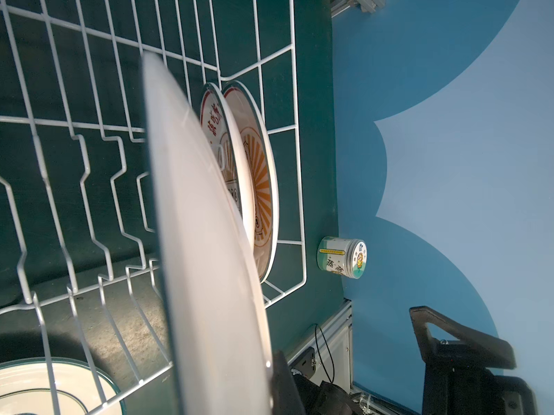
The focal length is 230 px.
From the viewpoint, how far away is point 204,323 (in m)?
0.06

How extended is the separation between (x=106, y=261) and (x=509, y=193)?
26.26 inches

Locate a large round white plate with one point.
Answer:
(202, 222)

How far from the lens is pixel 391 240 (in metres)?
0.62

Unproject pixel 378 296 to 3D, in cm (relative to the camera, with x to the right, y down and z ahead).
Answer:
(28.1, 23.7, 66.1)

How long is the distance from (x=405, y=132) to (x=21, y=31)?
2.044ft

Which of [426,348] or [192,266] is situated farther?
[426,348]

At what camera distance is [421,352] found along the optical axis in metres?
0.22

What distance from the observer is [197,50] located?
0.31 meters

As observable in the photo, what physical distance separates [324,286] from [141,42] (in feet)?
1.86

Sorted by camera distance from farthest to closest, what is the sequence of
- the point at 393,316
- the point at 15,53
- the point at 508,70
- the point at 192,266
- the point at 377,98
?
1. the point at 393,316
2. the point at 377,98
3. the point at 508,70
4. the point at 15,53
5. the point at 192,266

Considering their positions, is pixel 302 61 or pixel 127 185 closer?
pixel 127 185

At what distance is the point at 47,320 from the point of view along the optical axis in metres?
0.20

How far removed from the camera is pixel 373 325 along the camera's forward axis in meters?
0.68

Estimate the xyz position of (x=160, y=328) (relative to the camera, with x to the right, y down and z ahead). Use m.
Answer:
(-0.154, 0.149, 0.280)

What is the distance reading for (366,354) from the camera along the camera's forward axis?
2.332 feet

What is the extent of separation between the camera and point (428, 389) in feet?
0.73

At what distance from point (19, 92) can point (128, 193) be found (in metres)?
0.11
